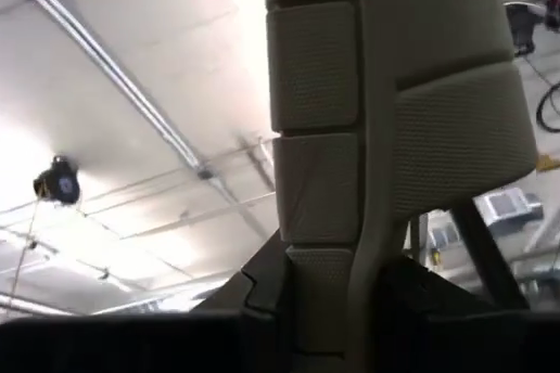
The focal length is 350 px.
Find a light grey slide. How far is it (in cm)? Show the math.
Position in the image: (399, 118)
Endpoints: (277, 184), (527, 174)
Size in the image = √((527 - 277)² + (184 - 174)²) = 250 px
Actual size ≈ 5.7 cm
Depth = focal length × actual size / size in the image = 350 × 5.7 / 250 = 8.0 cm
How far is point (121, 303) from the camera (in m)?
4.42
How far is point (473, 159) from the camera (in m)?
0.08
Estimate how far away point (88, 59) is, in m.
1.99
